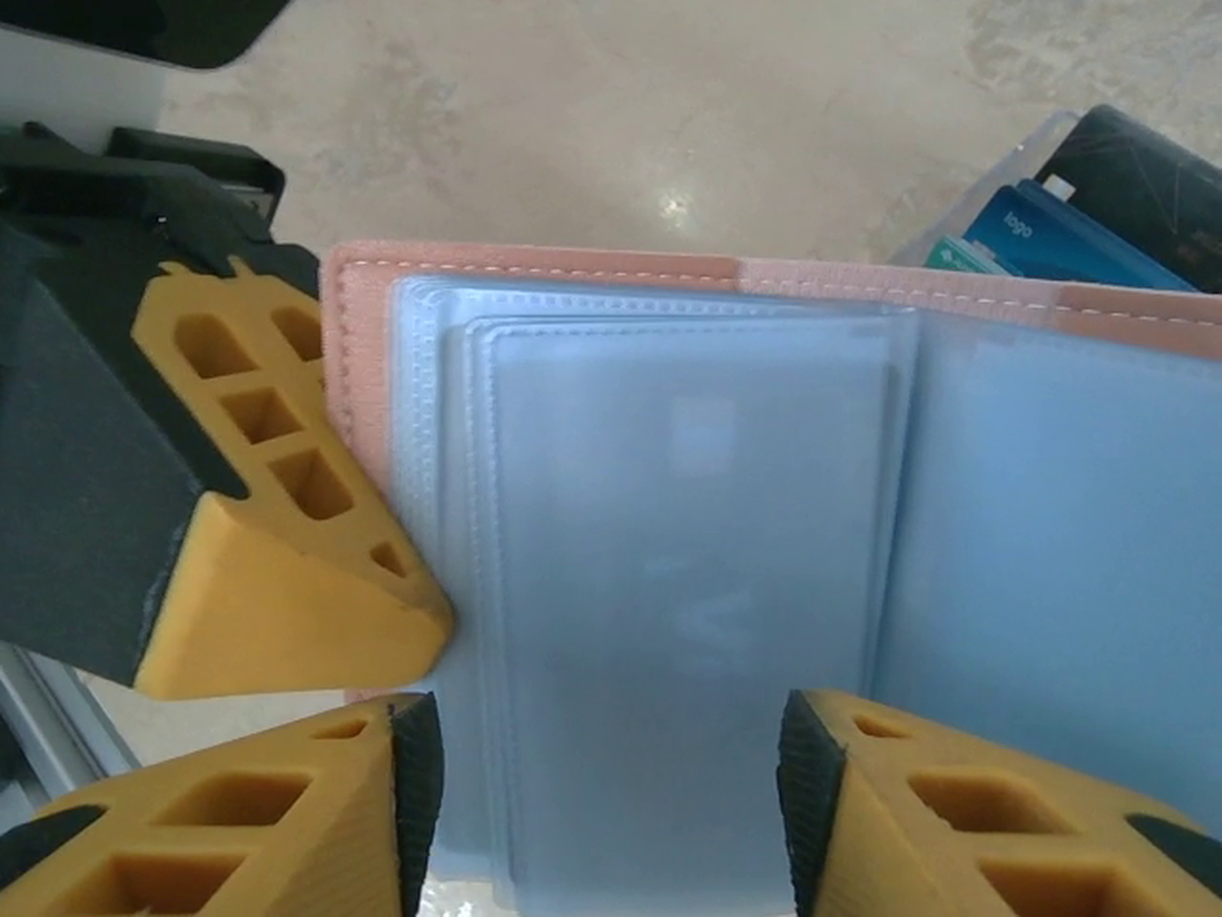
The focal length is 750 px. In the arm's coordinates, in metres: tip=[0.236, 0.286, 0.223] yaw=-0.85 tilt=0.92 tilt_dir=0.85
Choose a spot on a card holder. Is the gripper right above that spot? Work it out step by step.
Card holder: pixel (669, 553)
Going straight down, the gripper lands at: (632, 737)
Offset right in the image ≈ 0.008 m
Offset up in the image ≈ 0.022 m
Image right, in the arm's axes = (cos(yaw), sin(yaw)) = (cos(-0.85), sin(-0.85)) = (0.660, -0.751)
Image up, in the arm's axes = (-sin(yaw), cos(yaw)) = (0.751, 0.660)
Move = offset right × image right + offset up × image up = 0.008 × (0.660, -0.751) + 0.022 × (0.751, 0.660) = (0.022, 0.009) m
New position = tip + move = (0.236, 0.286) + (0.022, 0.009) = (0.258, 0.295) m
Length of the move = √(0.022² + 0.009²) = 0.024 m
Lined up (within 0.02 m)? 0.024 ≥ 0.02, so no
